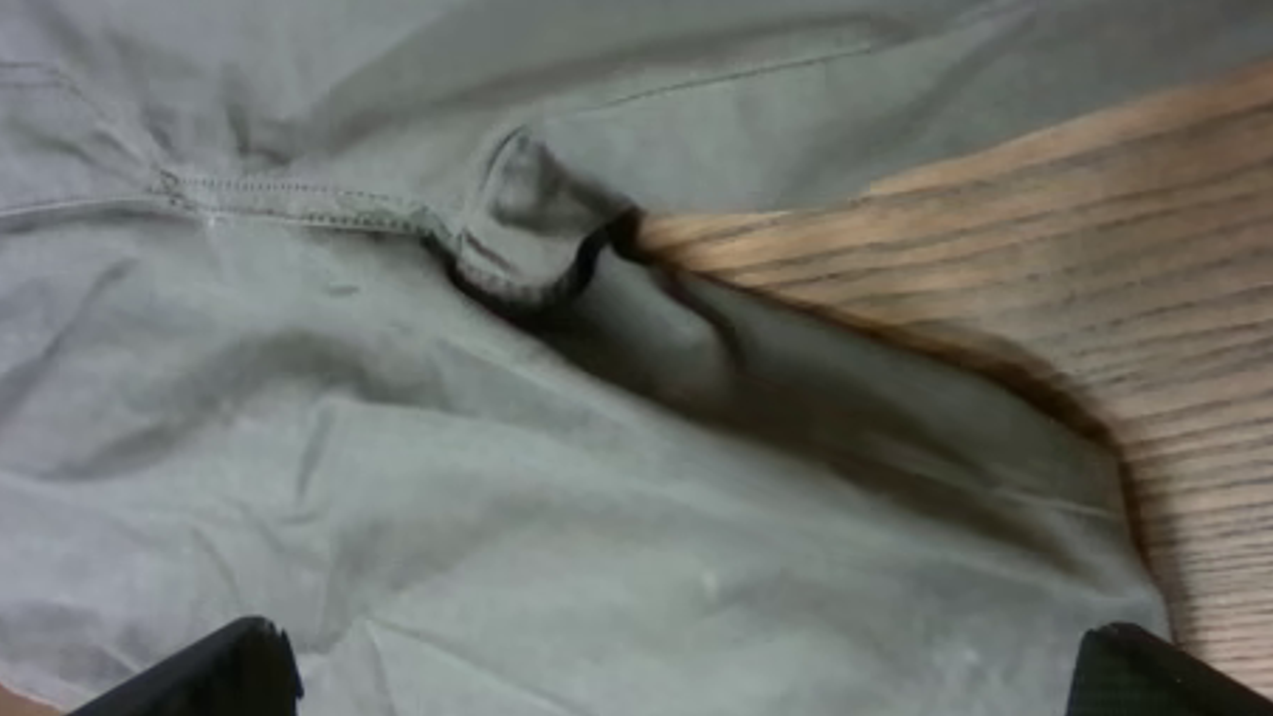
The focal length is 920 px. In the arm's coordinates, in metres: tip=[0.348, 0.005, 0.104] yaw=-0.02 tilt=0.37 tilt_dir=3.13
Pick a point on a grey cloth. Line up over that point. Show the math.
Grey cloth: at (632, 568)
Going straight down, the gripper lands at: (882, 293)
Offset right in the image ≈ -0.056 m
Offset up in the image ≈ -0.084 m
Image right, in the arm's axes = (cos(yaw), sin(yaw)) = (cos(-0.02), sin(-0.02)) = (1.000, -0.020)
Image up, in the arm's axes = (-sin(yaw), cos(yaw)) = (0.020, 1.000)
Move = offset right × image right + offset up × image up = -0.056 × (1.000, -0.020) + (-0.084) × (0.020, 1.000) = (-0.058, -0.083) m
Goal = tip + move = (0.348, 0.005) + (-0.058, -0.083) = (0.290, -0.078) m
Distance to move = √((-0.058)² + (-0.083)²) = 0.101 m
Lined up before the move (within 0.02 m)? 0.101 ≥ 0.02, so no
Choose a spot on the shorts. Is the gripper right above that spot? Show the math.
Shorts: at (916, 508)
Going straight down, the gripper lands at: (882, 293)
Offset right in the image ≈ 0.013 m
Offset up in the image ≈ -0.045 m
Image right, in the arm's axes = (cos(yaw), sin(yaw)) = (cos(-0.02), sin(-0.02)) = (1.000, -0.020)
Image up, in the arm's axes = (-sin(yaw), cos(yaw)) = (0.020, 1.000)
Move = offset right × image right + offset up × image up = 0.013 × (1.000, -0.020) + (-0.045) × (0.020, 1.000) = (0.012, -0.045) m
Goal = tip + move = (0.348, 0.005) + (0.012, -0.045) = (0.360, -0.040) m
Distance to move = √(0.012² + (-0.045)²) = 0.047 m
Lined up (within 0.02 m)? 0.047 ≥ 0.02, so no
